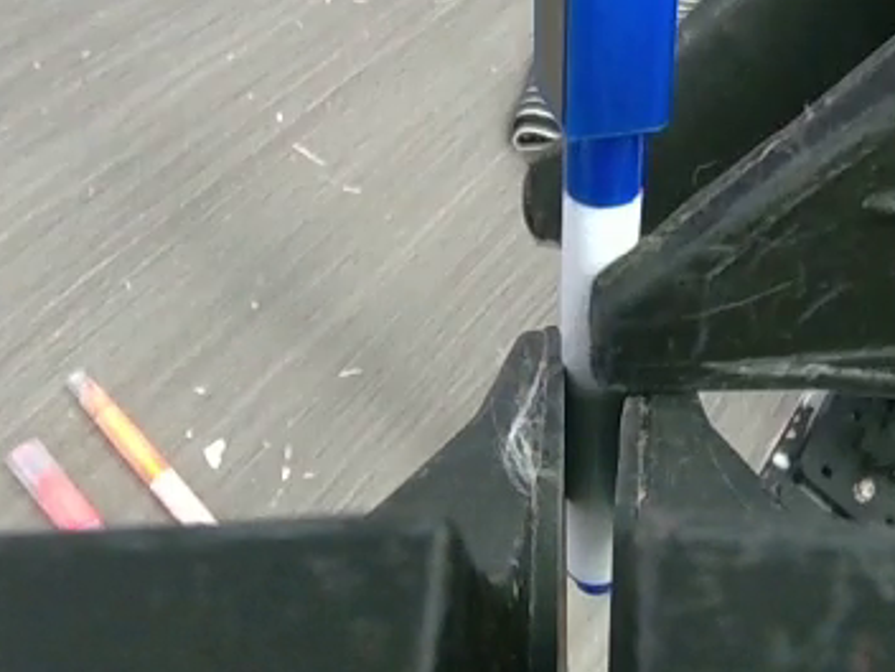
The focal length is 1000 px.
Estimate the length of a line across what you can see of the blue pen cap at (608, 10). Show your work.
True span ≈ 1.4 cm
Endpoints: (535, 10), (675, 10)
Span in the image = 675 - 535 = 140 px
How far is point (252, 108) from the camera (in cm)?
48.2
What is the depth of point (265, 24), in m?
0.511
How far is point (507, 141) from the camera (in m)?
0.532
